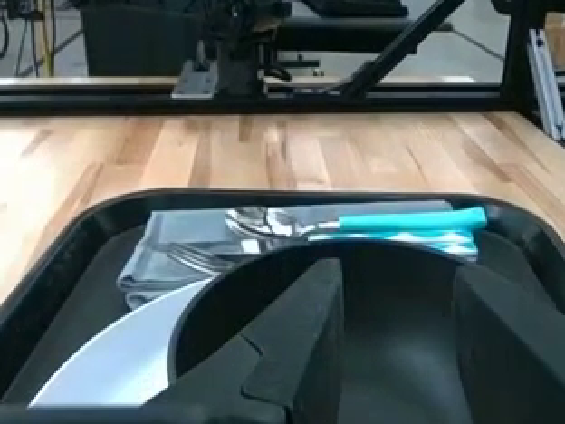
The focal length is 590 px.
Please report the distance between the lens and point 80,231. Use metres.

0.387m

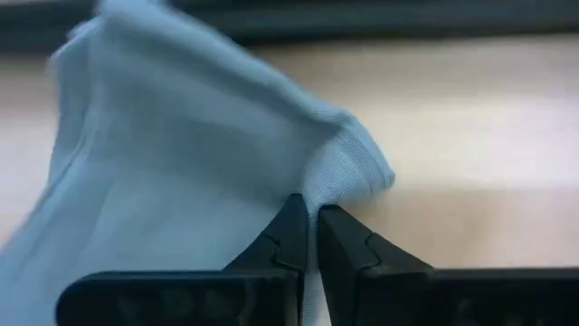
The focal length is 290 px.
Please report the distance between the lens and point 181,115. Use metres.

0.115m

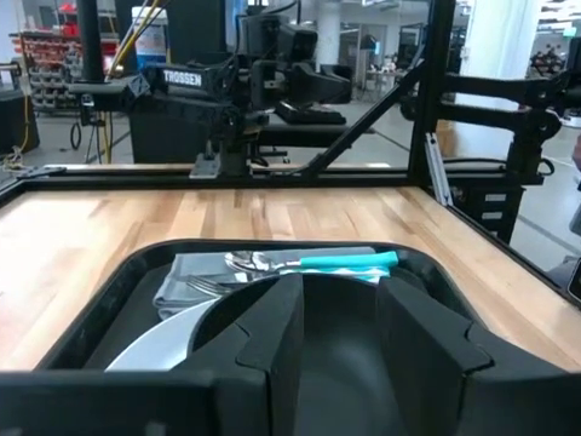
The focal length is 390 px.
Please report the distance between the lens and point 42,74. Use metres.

3.710m

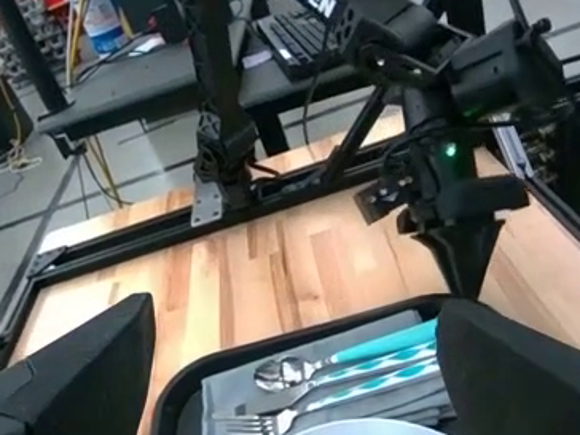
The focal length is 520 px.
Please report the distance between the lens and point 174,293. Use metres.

0.702m

